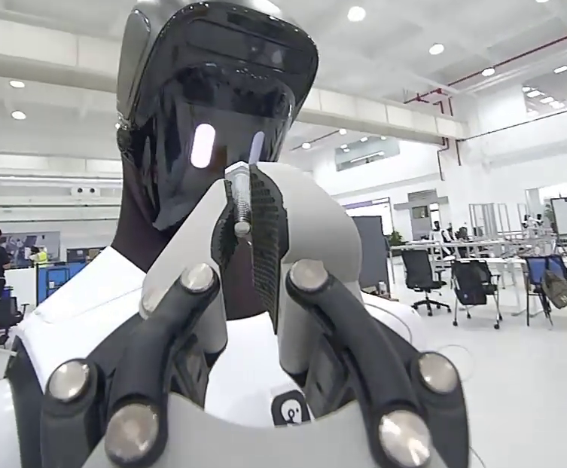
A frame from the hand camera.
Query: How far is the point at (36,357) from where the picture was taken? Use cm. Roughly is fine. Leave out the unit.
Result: 25
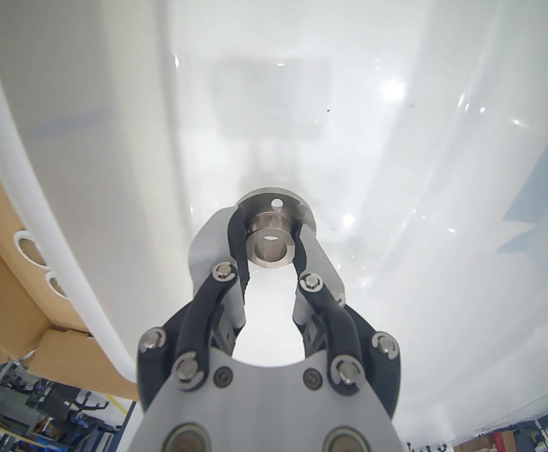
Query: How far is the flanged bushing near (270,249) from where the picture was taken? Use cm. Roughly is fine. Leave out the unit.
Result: 13
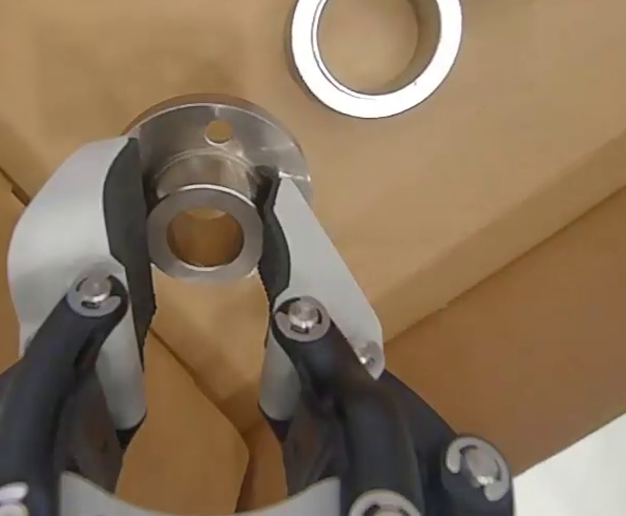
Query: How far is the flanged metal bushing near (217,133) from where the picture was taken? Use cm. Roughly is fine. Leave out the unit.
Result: 12
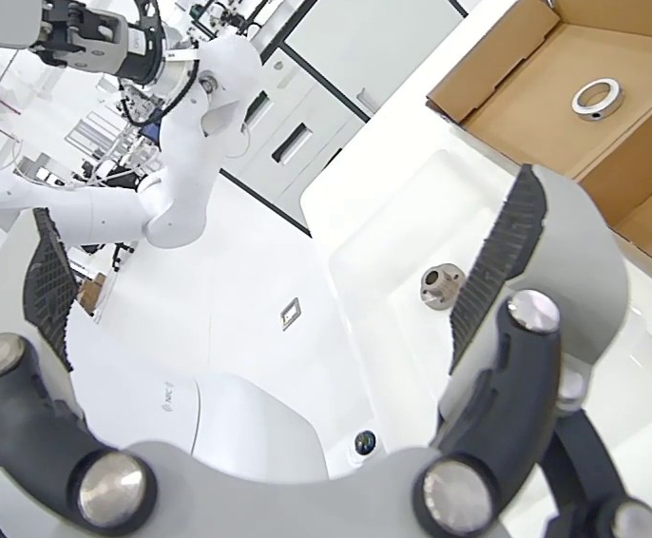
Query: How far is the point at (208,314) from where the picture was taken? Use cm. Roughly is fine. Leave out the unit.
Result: 291
